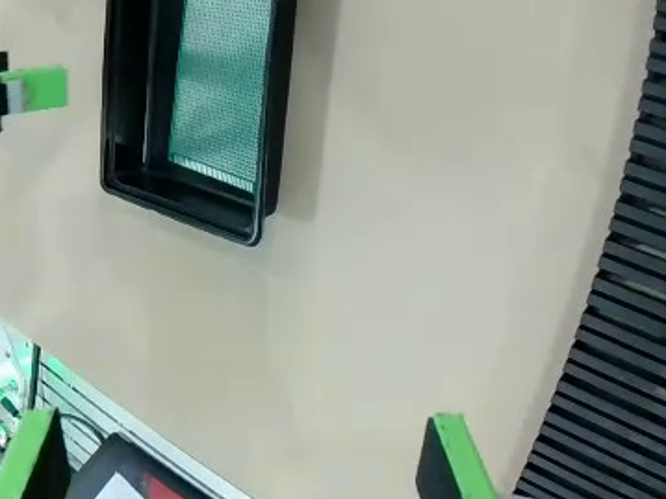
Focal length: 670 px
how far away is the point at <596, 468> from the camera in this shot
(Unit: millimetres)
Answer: It's roughly 266mm from the lens.
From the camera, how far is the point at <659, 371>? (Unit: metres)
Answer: Close to 0.244m.
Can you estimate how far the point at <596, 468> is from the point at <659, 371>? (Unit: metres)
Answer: It's about 0.053m.
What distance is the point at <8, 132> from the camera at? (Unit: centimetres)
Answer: The point at <8, 132> sits about 53.2cm away.
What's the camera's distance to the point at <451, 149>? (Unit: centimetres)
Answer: Estimated at 30.6cm.
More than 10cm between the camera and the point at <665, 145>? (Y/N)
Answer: Y
